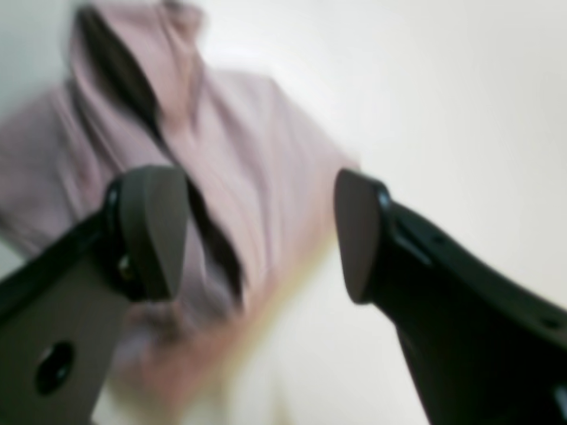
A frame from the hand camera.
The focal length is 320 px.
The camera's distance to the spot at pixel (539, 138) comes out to 309 mm.
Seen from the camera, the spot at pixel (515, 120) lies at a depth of 306 mm.
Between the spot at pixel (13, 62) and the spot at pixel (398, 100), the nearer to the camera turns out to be the spot at pixel (13, 62).
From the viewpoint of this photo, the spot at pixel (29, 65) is 207 mm away.
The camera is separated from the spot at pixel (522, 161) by 298 mm.
